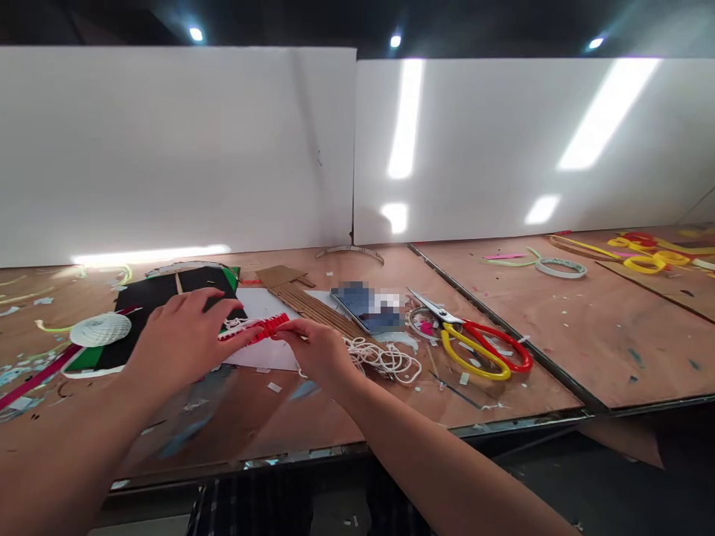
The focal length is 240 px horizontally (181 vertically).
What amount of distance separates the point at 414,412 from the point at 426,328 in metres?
0.199

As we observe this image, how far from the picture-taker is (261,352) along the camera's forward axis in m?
0.339

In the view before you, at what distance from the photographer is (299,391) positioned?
0.951ft

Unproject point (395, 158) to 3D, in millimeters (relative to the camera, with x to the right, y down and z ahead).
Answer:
(87, -338, 576)

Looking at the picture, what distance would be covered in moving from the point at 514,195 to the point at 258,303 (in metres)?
0.781

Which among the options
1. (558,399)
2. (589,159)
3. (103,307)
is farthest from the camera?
(589,159)

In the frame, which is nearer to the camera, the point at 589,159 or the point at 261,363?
the point at 261,363

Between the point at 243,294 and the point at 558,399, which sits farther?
the point at 243,294

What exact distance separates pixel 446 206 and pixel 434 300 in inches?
15.35

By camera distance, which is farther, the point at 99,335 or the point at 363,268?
the point at 363,268

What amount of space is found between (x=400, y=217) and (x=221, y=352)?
0.600 meters

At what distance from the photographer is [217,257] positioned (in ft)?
2.076

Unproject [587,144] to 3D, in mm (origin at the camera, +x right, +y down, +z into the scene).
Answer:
(580, -415, 682)

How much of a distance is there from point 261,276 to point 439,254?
481 millimetres

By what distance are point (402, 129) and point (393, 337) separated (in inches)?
22.59

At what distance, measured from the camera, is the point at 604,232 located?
0.918 meters

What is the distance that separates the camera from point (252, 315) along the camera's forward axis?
41.3 centimetres

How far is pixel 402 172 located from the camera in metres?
0.604

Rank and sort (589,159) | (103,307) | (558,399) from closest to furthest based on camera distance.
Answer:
(558,399) → (103,307) → (589,159)

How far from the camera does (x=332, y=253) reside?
66.4 centimetres

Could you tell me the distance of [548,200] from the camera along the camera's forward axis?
770 millimetres

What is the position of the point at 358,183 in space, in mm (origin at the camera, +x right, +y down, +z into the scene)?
(1, -277, 600)

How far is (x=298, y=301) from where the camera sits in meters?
0.457
